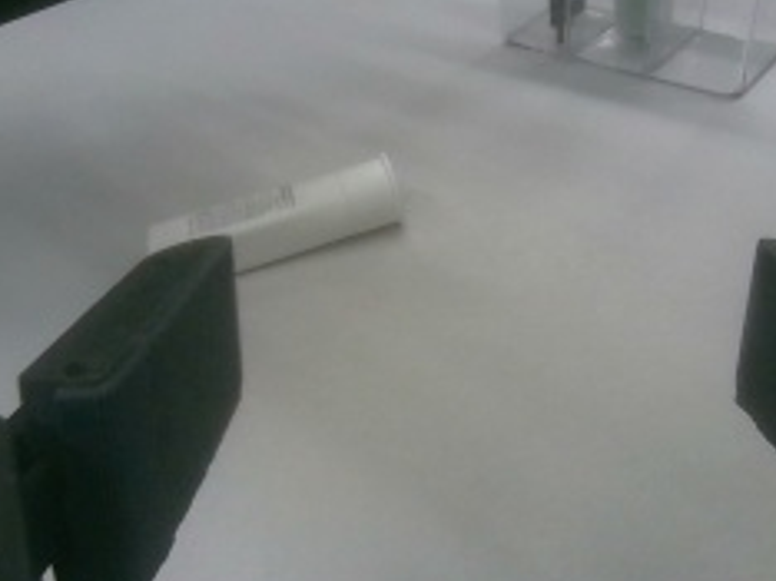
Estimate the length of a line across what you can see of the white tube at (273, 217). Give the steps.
Physical span ≈ 2.5 cm
Opposite edges: (266, 190), (285, 257)
Span in the image = √((285 − 266)² + (257 − 190)²) = 70 px
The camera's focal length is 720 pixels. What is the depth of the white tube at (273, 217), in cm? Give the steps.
Depth = focal length × physical span / span in the image = 720 × 2.5 / 70 = 25.7 cm
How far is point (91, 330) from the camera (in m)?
0.075
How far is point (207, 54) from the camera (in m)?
0.414
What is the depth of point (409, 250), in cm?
26.0
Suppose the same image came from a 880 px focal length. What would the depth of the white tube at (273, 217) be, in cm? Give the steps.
Depth = focal length × physical span / span in the image = 880 × 2.5 / 70 = 31.4 cm
